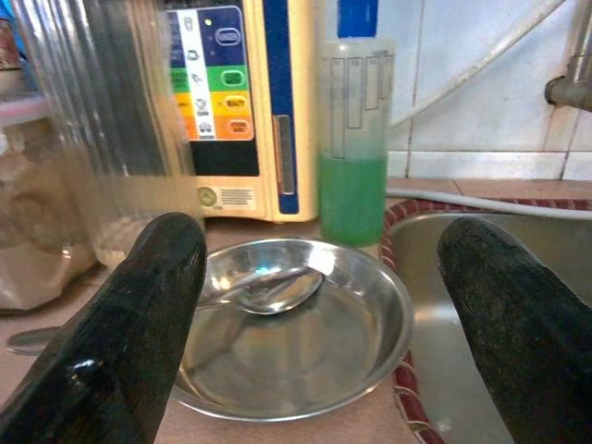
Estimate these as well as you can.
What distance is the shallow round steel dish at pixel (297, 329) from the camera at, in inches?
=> Approximately 10.0 inches.
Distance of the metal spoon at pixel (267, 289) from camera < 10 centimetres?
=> No.
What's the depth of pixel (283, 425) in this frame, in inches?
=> I'd say 7.5 inches.
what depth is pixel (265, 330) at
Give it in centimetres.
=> Approximately 25.3 centimetres.
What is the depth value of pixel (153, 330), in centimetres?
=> Maybe 6.9 centimetres.
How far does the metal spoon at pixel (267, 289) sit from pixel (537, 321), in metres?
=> Close to 0.224 metres.
